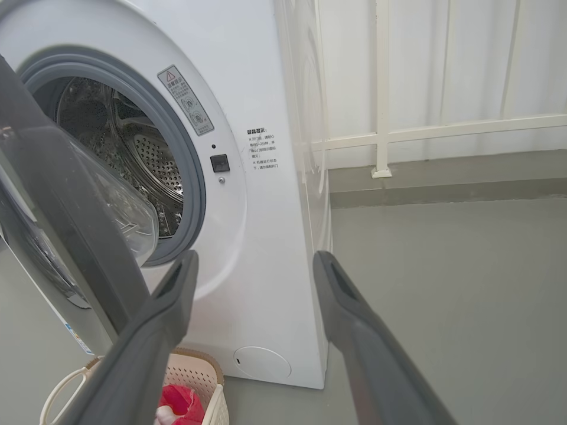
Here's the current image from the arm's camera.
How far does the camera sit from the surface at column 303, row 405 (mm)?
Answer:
498 mm
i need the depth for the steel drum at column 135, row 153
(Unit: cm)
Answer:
64.6 cm
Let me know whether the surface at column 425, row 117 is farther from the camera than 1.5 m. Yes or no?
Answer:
no
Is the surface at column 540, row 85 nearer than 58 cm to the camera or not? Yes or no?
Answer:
no
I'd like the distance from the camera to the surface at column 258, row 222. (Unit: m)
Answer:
0.349 m
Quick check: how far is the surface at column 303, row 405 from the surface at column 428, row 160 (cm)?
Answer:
97.6 cm
